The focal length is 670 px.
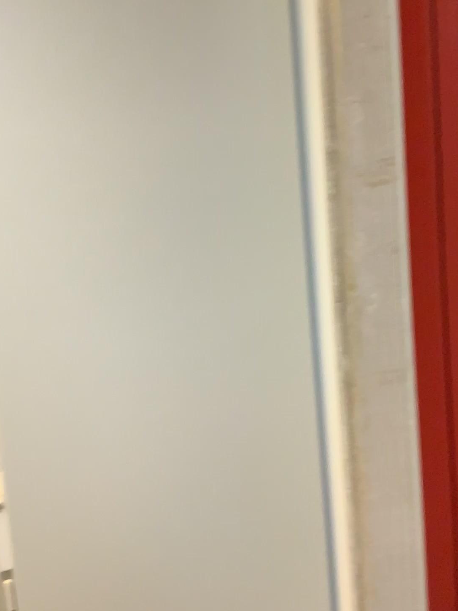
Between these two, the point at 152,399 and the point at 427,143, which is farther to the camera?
the point at 152,399

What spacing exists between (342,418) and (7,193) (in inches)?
24.5

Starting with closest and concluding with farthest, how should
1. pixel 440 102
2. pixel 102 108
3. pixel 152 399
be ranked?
1. pixel 440 102
2. pixel 102 108
3. pixel 152 399

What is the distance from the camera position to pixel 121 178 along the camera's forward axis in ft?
3.15

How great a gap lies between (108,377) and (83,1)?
530 mm

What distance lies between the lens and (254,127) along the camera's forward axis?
103 centimetres

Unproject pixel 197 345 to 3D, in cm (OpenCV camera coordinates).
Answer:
(-5, 6, 103)

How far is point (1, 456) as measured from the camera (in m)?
0.96

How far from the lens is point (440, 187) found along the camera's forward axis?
91cm

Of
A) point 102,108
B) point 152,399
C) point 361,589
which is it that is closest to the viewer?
point 102,108

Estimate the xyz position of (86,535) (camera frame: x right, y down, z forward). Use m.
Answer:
(-0.21, 0.33, 0.99)

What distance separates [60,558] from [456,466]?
581mm

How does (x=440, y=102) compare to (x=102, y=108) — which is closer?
(x=440, y=102)

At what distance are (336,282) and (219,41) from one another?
16.1 inches

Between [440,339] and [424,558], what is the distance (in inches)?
13.8

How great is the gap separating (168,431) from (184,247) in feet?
0.91

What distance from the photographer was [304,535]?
1.14m

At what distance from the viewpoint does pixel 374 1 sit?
945 millimetres

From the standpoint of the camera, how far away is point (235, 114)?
1014 millimetres

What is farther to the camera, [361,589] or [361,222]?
[361,589]

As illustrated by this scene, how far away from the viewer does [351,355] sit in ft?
3.42

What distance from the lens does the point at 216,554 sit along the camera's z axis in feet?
3.54

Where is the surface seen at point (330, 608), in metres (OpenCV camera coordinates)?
(0.18, 0.53, 1.20)
